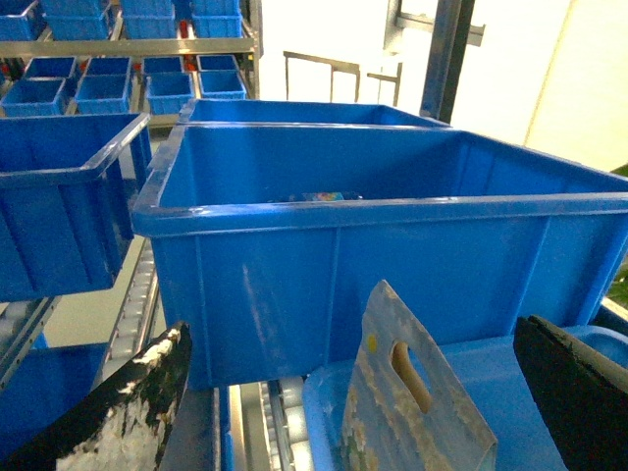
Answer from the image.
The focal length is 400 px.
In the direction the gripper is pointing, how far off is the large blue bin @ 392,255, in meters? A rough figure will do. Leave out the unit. 0.19
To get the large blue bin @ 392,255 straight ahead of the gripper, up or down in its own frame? down
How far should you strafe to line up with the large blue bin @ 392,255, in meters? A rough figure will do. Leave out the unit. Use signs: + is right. 0.05
